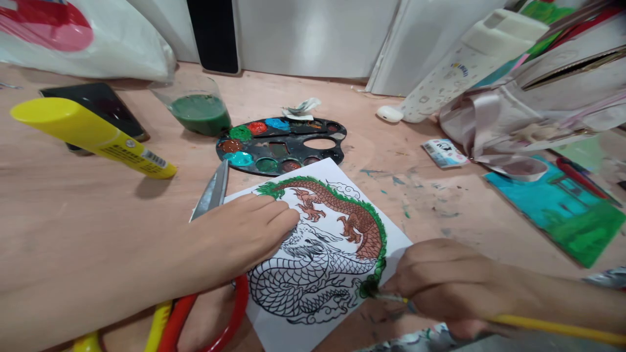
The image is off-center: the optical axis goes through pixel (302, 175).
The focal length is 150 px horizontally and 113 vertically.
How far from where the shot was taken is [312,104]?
0.268 meters

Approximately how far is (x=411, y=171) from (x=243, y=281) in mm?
311

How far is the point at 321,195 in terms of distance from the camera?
0.212m

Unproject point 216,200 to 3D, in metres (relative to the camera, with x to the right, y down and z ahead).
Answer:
(-0.099, 0.038, 0.178)

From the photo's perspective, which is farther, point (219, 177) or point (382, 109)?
point (382, 109)

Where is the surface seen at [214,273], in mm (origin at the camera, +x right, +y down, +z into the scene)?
(-66, 97, 115)

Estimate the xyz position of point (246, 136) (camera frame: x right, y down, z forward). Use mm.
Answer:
(-87, -80, 238)

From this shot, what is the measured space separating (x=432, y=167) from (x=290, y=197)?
27.4cm

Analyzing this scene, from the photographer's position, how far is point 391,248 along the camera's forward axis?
0.190m

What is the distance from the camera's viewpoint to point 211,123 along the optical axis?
21.7 cm

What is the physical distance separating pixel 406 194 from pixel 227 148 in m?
0.283

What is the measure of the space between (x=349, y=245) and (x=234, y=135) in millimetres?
254

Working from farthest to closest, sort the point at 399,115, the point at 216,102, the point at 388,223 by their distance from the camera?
the point at 399,115
the point at 388,223
the point at 216,102

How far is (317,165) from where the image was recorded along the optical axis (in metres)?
0.229

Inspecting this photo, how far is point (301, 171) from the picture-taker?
22.0 cm

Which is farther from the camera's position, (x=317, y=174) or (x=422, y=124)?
(x=422, y=124)

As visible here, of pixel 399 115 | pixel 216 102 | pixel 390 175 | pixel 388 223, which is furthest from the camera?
pixel 399 115

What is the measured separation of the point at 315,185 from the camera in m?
0.217

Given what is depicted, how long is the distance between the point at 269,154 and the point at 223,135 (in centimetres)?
8.1

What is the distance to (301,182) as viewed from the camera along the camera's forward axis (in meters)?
0.214

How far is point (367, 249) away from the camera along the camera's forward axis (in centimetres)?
18.6

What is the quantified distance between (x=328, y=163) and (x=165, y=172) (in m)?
0.210

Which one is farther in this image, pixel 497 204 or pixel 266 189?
pixel 497 204
